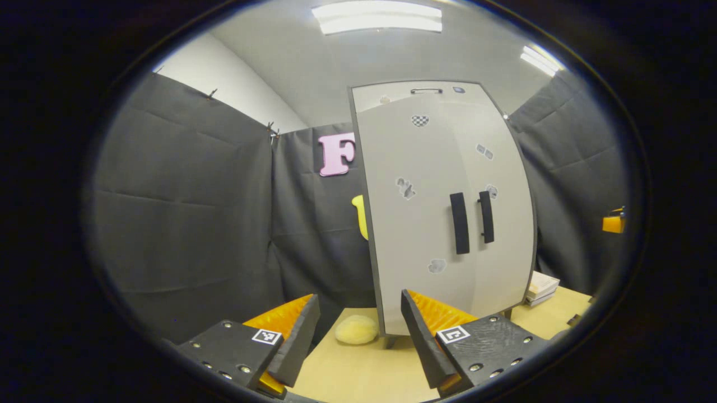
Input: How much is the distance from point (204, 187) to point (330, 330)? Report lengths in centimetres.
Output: 92.0
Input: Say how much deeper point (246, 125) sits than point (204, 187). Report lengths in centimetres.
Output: 29.1
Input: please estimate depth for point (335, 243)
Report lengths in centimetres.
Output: 94.9
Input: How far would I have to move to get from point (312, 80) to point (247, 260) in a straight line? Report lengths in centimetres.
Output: 236.1
